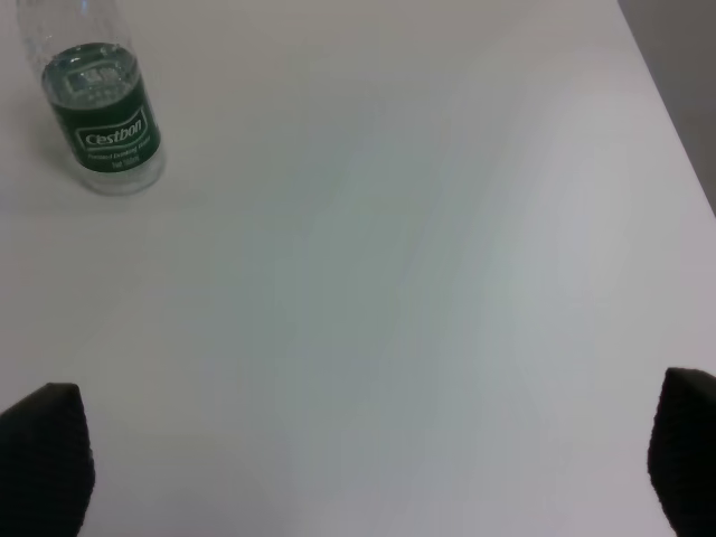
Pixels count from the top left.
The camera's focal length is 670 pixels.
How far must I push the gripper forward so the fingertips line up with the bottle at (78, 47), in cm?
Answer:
25.4
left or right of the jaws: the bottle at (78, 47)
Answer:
left
